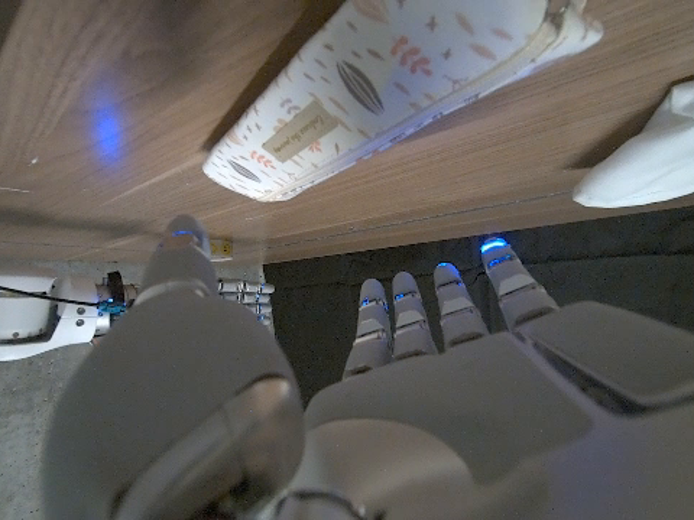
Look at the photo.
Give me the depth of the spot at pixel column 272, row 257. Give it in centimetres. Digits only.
84.5
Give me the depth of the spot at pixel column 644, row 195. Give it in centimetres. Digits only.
28.2
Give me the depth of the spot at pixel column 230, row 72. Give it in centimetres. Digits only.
14.5
